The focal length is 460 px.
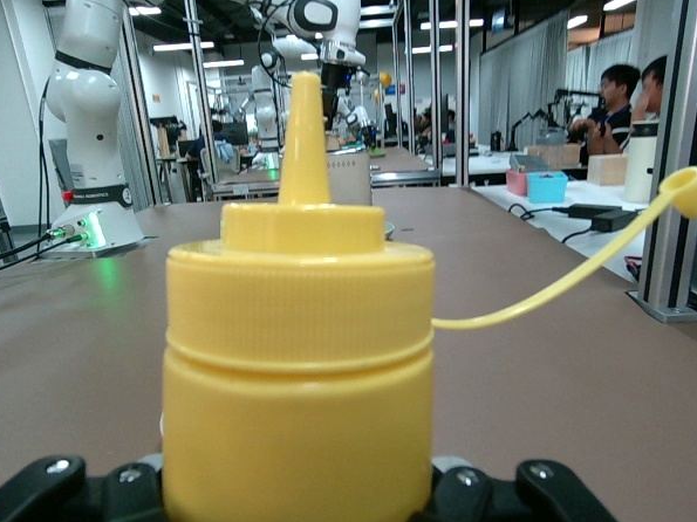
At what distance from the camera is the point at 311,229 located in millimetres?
84

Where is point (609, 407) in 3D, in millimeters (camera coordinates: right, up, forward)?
(221, -125, 381)

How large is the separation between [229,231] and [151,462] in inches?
2.54

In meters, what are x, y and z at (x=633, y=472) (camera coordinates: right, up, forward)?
(0.197, -0.147, 0.312)

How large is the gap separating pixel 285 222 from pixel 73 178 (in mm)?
1131

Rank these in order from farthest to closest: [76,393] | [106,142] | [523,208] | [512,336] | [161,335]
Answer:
[523,208]
[106,142]
[161,335]
[512,336]
[76,393]

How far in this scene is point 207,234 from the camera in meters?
1.15

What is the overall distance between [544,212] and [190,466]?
121.6 centimetres

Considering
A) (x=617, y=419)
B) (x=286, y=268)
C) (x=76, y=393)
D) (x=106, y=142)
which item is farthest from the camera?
(x=106, y=142)

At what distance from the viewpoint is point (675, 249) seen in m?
0.53

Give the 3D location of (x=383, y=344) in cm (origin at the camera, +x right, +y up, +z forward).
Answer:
(0.6, -1.5, 8.2)

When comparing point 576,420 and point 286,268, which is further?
point 576,420

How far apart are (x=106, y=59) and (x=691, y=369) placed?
1.17 m

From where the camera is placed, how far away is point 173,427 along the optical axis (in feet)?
0.29

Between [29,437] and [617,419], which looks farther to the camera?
[29,437]

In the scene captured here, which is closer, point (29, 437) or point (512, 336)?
point (29, 437)

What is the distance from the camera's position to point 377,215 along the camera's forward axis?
0.301 ft

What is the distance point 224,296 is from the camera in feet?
0.26

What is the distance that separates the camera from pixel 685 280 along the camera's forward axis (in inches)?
21.03

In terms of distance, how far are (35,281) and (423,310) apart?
0.99 m

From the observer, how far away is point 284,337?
77 millimetres

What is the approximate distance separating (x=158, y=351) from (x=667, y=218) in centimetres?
61.5

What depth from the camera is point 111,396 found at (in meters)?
0.45
